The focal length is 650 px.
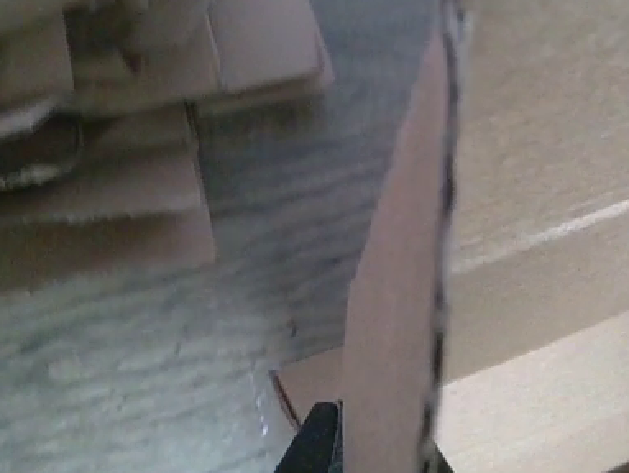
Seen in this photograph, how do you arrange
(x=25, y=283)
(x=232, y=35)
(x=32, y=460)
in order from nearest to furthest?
(x=25, y=283) → (x=32, y=460) → (x=232, y=35)

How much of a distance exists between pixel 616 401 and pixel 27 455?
216 mm

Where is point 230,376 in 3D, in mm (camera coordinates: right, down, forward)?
(-32, 54, 253)

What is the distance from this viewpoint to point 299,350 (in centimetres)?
25.7

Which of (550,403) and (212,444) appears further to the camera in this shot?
(212,444)

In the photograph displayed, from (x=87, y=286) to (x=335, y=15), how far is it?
15.7 cm

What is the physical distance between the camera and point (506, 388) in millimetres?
223

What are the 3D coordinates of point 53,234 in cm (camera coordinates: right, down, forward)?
(-8.7, -0.1, 22.2)

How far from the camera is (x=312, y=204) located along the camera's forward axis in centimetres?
26.9

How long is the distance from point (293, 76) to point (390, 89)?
0.175 ft

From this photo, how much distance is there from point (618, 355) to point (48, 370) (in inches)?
8.31

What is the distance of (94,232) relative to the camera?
22.4cm

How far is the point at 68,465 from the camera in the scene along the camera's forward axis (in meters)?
0.241

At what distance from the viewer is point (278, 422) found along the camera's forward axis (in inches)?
9.91

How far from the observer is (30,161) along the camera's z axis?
0.196 meters

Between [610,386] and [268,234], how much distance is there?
14.3 cm

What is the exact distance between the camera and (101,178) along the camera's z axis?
231 mm

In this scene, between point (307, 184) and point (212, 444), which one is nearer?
point (212, 444)

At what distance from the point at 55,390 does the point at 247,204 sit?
0.099 meters

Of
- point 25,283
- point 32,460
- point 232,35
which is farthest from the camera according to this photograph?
point 232,35

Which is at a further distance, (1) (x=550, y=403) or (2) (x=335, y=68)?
(2) (x=335, y=68)

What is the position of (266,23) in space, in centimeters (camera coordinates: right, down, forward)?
(-2.0, -8.8, 26.4)

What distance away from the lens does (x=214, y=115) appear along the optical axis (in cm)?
27.2
